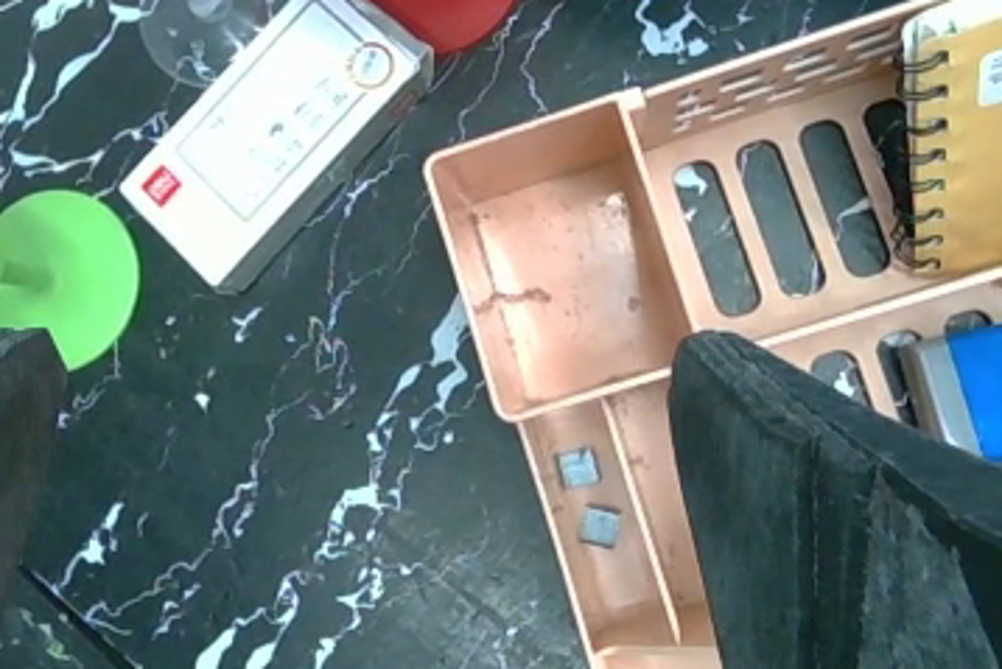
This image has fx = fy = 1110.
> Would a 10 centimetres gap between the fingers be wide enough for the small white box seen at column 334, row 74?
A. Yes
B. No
A. Yes
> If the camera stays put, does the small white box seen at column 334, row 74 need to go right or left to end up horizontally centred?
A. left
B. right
B. right
